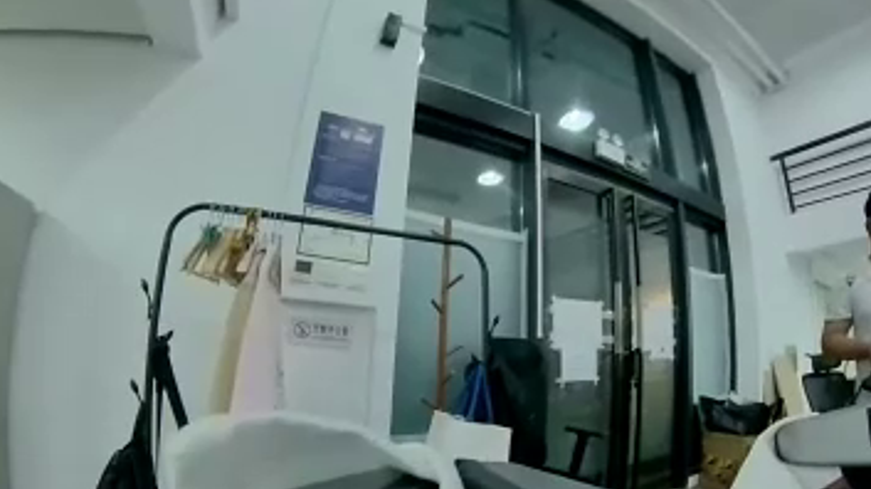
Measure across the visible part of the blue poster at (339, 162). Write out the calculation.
True size ≈ 30.2 cm
Edges: (311, 158), (379, 170)
Apparent size = √((379 - 311)² + (170 - 158)²) = 69 px
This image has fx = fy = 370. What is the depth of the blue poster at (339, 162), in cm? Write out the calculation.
Distance = focal length · true size / apparent size = 370 · 30.2 / 69 = 161.9 cm
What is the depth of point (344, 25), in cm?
167.9
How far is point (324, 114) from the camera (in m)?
1.57
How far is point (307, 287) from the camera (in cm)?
143.2
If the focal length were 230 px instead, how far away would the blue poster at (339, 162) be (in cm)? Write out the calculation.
Distance = focal length · true size / apparent size = 230 · 30.2 / 69 = 100.7 cm
